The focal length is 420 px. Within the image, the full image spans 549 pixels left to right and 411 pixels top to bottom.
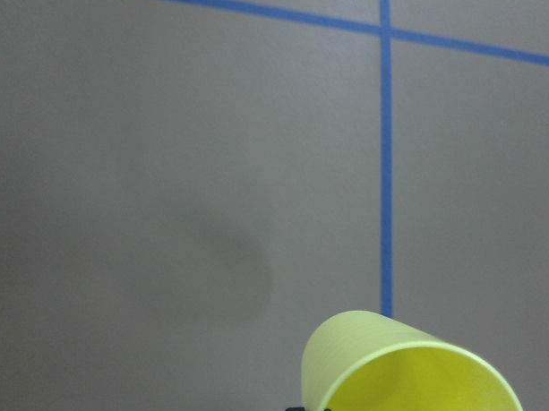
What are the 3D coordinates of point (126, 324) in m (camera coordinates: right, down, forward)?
(-0.103, 0.083, 0.291)

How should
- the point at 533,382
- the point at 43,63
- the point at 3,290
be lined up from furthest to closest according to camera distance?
1. the point at 533,382
2. the point at 43,63
3. the point at 3,290

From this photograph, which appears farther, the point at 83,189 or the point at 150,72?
the point at 150,72

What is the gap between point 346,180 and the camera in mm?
341

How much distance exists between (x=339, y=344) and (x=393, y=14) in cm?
31.4

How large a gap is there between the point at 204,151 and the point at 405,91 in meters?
0.18

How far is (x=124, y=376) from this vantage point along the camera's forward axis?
28.6 cm

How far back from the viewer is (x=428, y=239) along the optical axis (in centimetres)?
35.0

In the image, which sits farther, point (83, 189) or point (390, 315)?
point (390, 315)

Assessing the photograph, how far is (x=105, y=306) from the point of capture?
0.29m

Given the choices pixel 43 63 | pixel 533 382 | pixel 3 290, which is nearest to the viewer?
pixel 3 290

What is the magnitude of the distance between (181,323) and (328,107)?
0.21 metres

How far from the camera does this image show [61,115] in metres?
0.30

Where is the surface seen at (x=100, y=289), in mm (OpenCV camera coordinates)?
(-121, 59, 290)

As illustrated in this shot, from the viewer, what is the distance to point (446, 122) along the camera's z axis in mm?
370

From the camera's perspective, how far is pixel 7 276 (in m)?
0.28

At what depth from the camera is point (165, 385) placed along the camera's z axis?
0.29 metres

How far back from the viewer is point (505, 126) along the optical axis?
15.11 inches

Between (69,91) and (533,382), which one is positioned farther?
(533,382)

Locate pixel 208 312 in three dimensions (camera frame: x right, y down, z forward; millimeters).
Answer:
(-48, 78, 304)

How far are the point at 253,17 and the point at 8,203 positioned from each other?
9.11 inches

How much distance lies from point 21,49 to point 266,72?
17.9 cm

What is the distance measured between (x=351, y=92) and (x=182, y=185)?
0.16 meters
